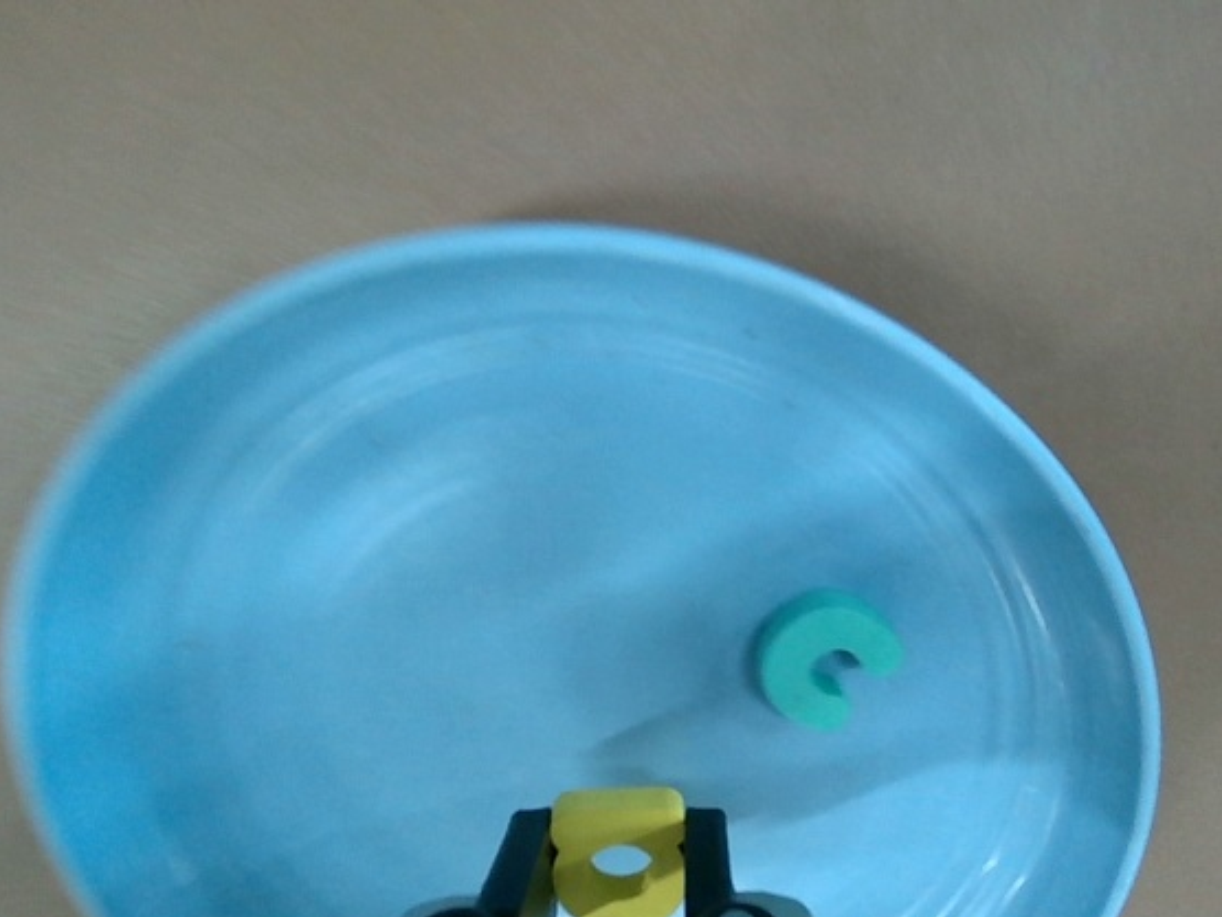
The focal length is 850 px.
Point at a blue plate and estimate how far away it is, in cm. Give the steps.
Position in the image: (359, 506)
Edges: (10, 602), (1144, 622)
Apparent size = sqrt((1144 - 10)**2 + (622 - 602)**2) = 1134 px
Real size ~ 18.0 cm
Depth = focal length * real size / apparent size = 850 * 18.0 / 1134 = 13.5 cm
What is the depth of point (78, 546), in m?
0.134
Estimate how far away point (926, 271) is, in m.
0.136
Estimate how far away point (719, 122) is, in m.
0.129
